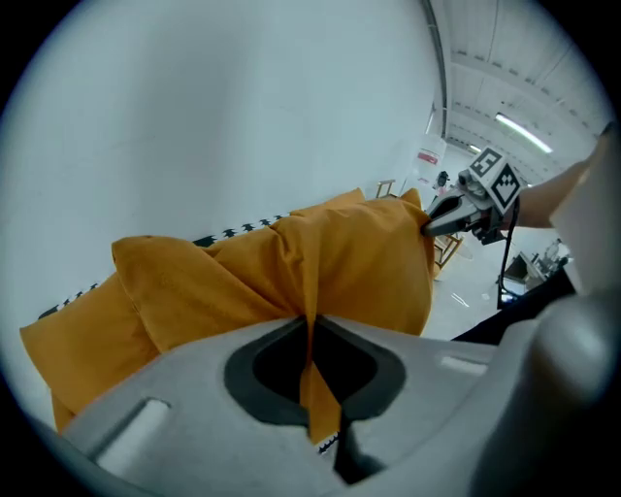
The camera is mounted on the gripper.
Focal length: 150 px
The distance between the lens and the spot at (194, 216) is 14.0 inches.
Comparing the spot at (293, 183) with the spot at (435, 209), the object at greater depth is the spot at (293, 183).
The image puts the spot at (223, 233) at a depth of 16.7 inches.
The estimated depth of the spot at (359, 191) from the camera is 31.3 inches.
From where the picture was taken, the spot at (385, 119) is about 29.0 inches away.
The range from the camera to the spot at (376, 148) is 33.4 inches.
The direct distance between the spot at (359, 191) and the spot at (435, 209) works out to 24.3 inches.
